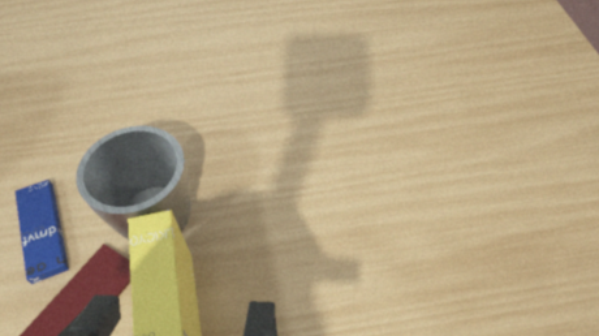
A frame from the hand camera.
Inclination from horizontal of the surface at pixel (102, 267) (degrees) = 0
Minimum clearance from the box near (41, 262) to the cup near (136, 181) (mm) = 35
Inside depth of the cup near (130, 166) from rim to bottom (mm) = 56
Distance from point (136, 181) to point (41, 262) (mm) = 78
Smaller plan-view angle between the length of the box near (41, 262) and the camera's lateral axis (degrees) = 65
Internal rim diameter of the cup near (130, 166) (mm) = 56
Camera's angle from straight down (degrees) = 35
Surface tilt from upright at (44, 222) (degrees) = 90
